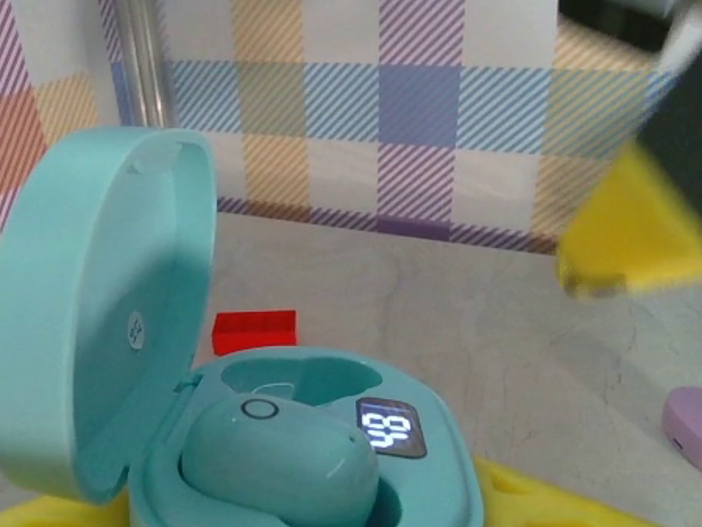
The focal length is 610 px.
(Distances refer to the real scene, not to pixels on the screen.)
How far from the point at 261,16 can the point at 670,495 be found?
0.59 m

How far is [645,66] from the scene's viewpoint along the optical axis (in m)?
0.59

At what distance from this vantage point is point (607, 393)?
43.5cm

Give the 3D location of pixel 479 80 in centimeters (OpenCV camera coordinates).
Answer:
(13.2, -19.0, 64.5)

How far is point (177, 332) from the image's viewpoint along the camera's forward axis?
9.5cm

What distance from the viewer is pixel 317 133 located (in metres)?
0.73

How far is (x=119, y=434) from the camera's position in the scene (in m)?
0.07

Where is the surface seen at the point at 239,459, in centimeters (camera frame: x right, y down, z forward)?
(-1.1, 2.0, 6.1)

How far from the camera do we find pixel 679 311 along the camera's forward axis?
529mm

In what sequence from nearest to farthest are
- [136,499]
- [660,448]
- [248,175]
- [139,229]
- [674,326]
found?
1. [136,499]
2. [139,229]
3. [660,448]
4. [674,326]
5. [248,175]

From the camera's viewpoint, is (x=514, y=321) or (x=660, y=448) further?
(x=514, y=321)

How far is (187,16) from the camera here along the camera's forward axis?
0.71 m

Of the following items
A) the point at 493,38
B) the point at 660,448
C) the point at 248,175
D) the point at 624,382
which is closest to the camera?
the point at 660,448

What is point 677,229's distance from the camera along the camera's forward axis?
159 mm

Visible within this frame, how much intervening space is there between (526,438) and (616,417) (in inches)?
2.60

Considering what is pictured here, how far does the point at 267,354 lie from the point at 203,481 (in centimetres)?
3.7

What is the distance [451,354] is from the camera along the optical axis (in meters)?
0.47

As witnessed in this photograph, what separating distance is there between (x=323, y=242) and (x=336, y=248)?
1.9 centimetres

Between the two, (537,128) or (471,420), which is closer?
(471,420)

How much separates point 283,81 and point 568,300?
39.9cm

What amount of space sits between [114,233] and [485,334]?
0.45 m

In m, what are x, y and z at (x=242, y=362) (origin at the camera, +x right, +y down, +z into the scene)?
(-0.017, 0.015, 0.094)

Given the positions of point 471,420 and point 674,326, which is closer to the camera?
point 471,420
